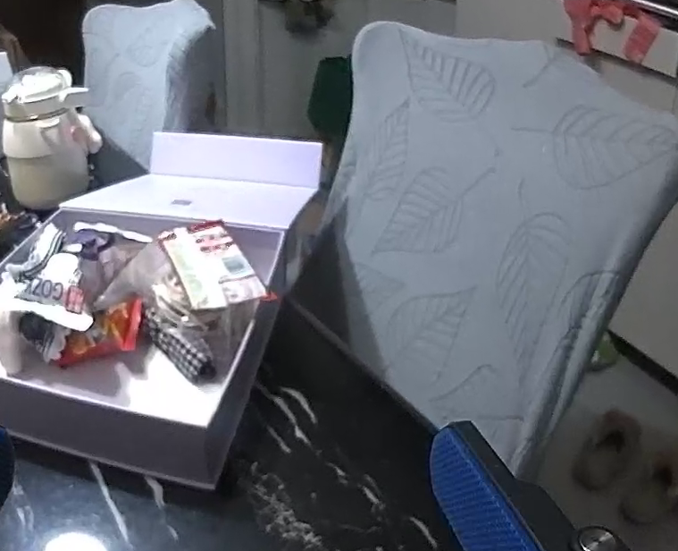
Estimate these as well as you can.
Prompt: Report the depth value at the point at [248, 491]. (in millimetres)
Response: It's 318 millimetres away.

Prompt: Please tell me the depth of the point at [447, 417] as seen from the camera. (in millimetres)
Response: It's 606 millimetres away.

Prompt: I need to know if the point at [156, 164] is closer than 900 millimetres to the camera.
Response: Yes

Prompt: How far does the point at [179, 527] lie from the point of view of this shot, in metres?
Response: 0.290 metres from the camera.

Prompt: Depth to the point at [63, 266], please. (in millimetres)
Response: Roughly 350 millimetres from the viewpoint.

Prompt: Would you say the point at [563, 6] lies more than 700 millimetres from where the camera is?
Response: Yes

